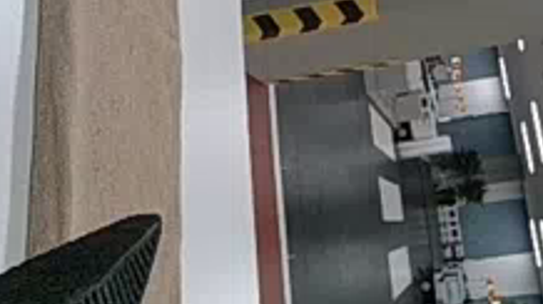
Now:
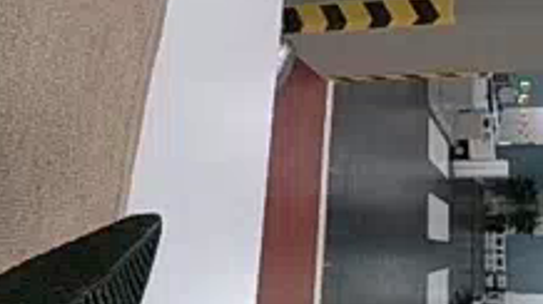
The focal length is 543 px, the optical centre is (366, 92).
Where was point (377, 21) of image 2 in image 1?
[308, 25]
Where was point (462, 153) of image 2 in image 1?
[405, 134]
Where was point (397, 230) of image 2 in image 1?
[352, 216]
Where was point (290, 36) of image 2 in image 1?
hidden
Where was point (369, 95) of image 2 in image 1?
[309, 93]
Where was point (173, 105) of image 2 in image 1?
[188, 133]
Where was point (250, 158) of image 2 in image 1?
[237, 161]
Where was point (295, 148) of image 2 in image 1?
hidden
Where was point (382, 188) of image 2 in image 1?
[333, 178]
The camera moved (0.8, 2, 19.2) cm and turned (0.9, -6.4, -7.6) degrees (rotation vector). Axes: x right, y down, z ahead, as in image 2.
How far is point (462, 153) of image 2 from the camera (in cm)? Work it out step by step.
Match in image 1: (405, 134)
Lens distortion: small
Without the rotation = (405, 134) rotated by (-0.9, 6.4, 7.6) degrees = (460, 152)
Disparity in x = 460 - 462 = -2 px, too small to triangulate
Depth by eye ≈ 900.8 cm
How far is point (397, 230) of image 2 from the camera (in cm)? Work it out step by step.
Match in image 1: (352, 216)
Lens distortion: small
Without the rotation = (352, 216) rotated by (-0.9, 6.4, 7.6) degrees = (396, 226)
Disparity in y = 226 - 230 = -4 px, too small to triangulate
Depth by eye ≈ 478.6 cm
